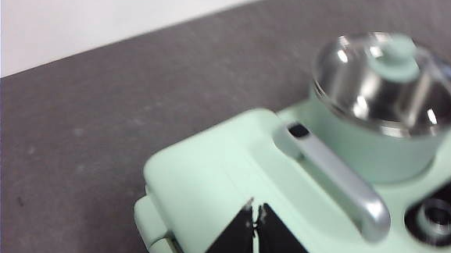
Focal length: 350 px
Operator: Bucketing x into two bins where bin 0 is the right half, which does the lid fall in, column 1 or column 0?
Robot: Column 0.
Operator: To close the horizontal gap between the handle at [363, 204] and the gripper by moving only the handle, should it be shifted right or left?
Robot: Left.
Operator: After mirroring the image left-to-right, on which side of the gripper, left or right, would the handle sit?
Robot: Left.
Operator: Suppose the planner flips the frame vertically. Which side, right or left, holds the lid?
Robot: Right.
